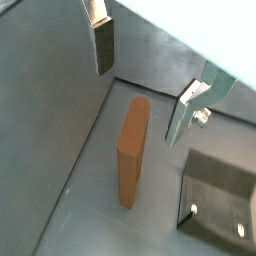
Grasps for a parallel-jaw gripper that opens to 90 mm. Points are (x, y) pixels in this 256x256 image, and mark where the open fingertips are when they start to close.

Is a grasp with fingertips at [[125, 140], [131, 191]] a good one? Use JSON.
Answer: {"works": false, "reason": "finger_hits_object"}

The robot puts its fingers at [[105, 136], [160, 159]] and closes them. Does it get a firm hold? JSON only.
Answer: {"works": true}

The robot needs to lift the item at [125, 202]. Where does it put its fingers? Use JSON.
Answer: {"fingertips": [[117, 134], [152, 148]]}

